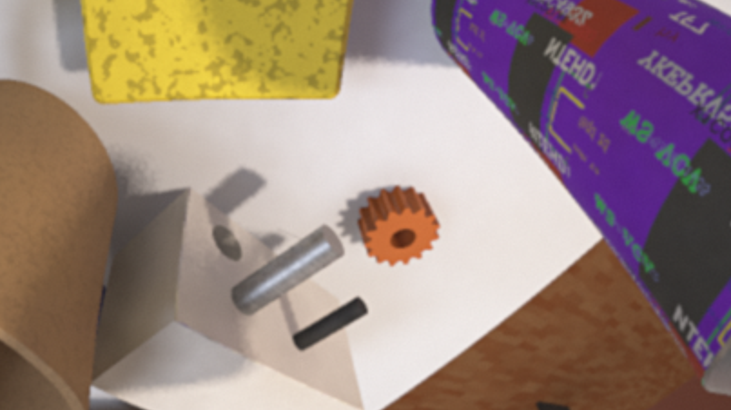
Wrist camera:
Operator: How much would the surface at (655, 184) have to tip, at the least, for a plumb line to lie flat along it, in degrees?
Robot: 0
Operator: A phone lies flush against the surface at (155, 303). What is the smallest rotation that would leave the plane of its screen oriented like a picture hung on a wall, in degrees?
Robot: 0
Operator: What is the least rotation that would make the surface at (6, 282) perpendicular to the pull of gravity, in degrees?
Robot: 87
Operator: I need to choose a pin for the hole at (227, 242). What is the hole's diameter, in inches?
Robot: 0.6
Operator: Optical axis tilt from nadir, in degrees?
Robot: 41
